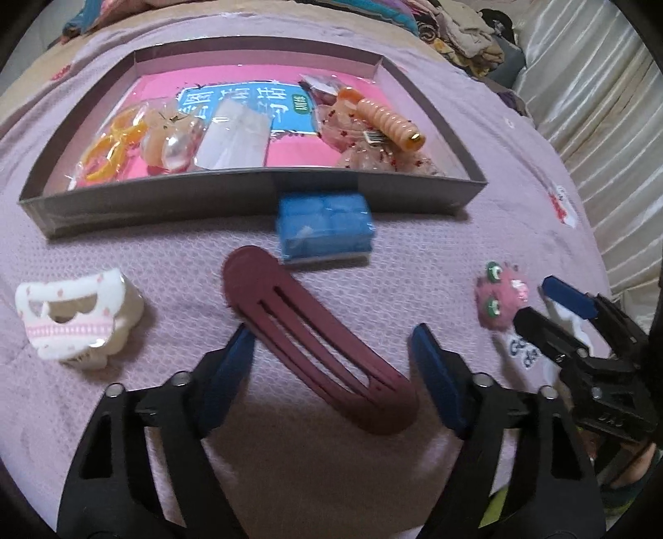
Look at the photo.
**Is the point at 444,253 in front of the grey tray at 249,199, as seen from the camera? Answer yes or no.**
No.

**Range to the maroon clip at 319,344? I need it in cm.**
10.4 cm.

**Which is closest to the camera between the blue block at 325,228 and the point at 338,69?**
The blue block at 325,228.

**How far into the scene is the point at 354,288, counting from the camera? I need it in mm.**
126 mm.

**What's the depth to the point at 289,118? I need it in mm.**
172 mm.

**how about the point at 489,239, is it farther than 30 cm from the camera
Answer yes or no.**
No.

